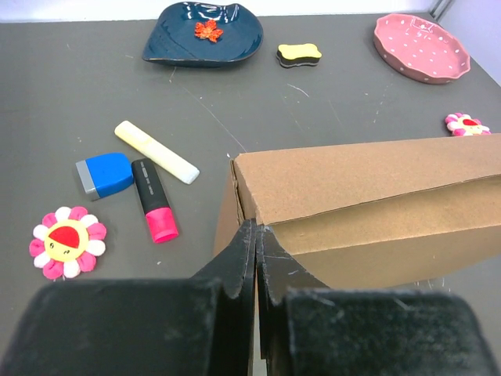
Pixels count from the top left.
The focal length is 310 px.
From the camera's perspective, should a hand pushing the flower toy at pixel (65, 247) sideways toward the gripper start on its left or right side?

Left

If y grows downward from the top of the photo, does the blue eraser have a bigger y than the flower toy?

No

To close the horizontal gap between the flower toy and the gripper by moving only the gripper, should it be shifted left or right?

Left

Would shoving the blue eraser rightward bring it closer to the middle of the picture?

Yes

